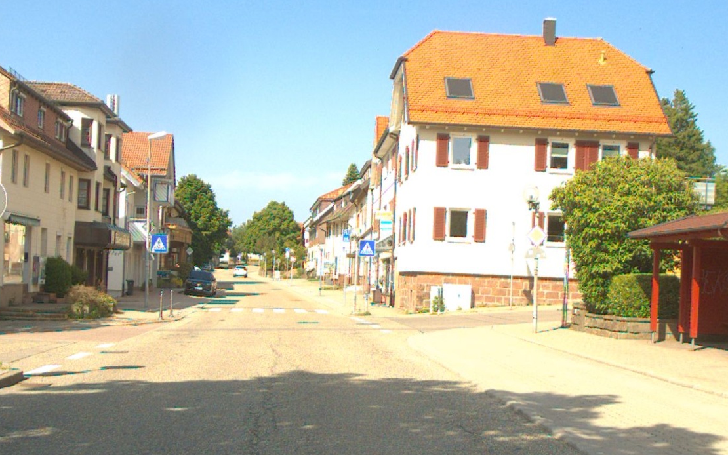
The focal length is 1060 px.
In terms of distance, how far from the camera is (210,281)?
2780 inches

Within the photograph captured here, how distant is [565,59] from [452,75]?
5447mm

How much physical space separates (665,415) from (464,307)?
100 ft

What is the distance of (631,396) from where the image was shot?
14.0 m

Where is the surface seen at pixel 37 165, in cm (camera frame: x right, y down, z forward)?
(-1266, -229, 4092)

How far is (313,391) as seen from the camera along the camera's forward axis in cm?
1423

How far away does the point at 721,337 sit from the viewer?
86.2ft

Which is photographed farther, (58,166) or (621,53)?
(621,53)

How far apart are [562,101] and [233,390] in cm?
3296

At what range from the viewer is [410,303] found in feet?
149

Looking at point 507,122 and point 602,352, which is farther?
point 507,122

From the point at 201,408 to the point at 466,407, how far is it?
124 inches

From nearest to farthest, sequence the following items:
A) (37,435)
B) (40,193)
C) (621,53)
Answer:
(37,435) → (40,193) → (621,53)

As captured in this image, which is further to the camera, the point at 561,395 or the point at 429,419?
the point at 561,395

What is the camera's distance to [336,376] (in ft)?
53.0

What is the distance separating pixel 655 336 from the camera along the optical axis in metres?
25.8

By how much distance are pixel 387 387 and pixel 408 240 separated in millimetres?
31820

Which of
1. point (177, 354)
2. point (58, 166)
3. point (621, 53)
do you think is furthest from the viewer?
point (621, 53)

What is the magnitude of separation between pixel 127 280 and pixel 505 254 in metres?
31.9

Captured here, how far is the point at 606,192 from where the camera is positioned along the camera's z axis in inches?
1091

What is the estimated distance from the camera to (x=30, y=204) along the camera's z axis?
4006cm

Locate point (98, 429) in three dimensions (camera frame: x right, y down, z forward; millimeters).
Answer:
(-2644, 1912, 10384)

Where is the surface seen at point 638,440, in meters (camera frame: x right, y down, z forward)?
(2.69, 1.99, 10.38)
